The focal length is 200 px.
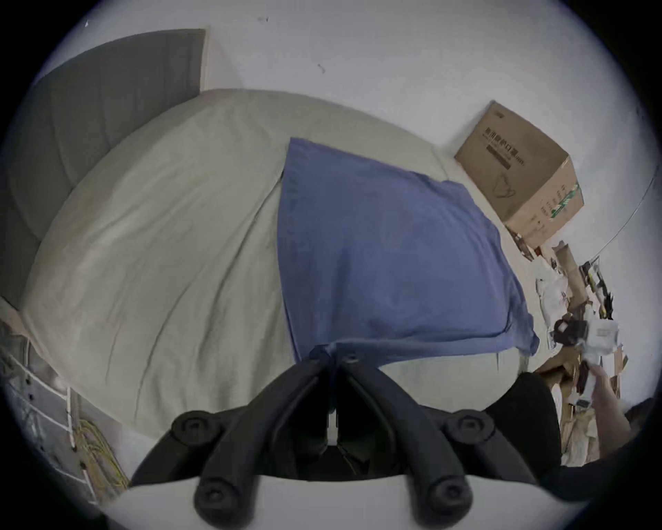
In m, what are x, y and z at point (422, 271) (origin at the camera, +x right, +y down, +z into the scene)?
(0.143, 0.008, 0.287)

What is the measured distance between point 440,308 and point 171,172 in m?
0.506

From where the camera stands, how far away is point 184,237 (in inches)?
8.05

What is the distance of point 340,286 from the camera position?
9.16 inches

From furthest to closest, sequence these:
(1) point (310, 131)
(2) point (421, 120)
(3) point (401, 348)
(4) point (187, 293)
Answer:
(2) point (421, 120) → (1) point (310, 131) → (3) point (401, 348) → (4) point (187, 293)

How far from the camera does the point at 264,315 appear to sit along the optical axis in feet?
0.629

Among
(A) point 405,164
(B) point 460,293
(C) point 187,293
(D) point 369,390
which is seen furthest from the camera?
(A) point 405,164

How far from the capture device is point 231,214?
0.794 feet

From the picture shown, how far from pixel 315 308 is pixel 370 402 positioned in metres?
0.154

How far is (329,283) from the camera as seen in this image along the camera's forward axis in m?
0.231

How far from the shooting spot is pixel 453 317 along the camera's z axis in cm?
25.6

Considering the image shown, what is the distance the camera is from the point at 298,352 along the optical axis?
0.181 m

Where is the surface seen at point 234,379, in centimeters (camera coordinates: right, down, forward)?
(-9.1, 10.7, 15.0)

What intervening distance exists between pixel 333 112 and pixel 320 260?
0.731 metres

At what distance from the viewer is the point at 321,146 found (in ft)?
1.353

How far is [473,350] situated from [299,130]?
618 millimetres

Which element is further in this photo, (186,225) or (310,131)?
(310,131)

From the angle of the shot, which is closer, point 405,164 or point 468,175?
point 405,164

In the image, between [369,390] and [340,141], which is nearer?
[369,390]

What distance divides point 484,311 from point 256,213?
0.419 m

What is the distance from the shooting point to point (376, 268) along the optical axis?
0.854ft

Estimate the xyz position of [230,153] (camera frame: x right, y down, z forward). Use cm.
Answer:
(-19.8, -22.2, 31.3)

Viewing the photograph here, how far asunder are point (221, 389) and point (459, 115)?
1.411 m
